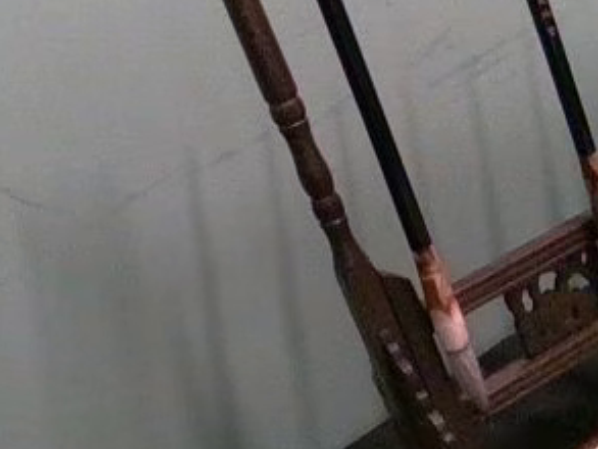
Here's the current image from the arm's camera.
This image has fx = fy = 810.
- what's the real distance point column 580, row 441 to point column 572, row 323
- approx 42 millimetres
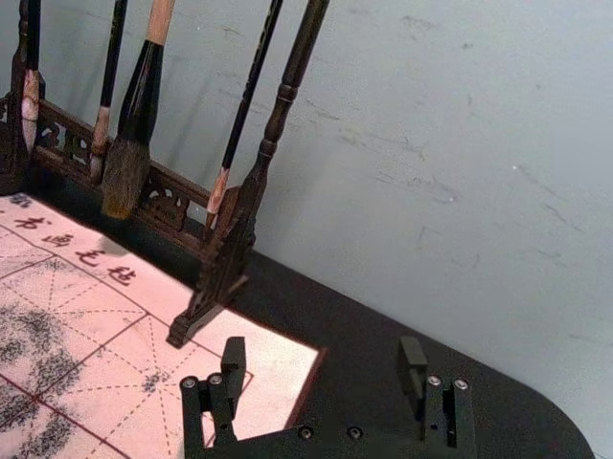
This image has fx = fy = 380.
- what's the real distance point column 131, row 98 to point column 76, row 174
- approx 120 millimetres
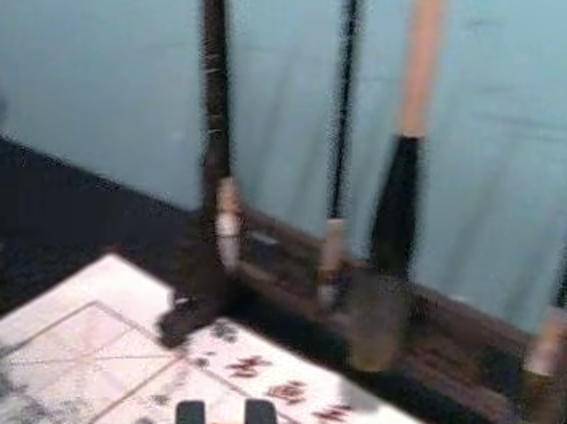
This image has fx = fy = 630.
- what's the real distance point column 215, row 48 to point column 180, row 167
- approx 260 millimetres
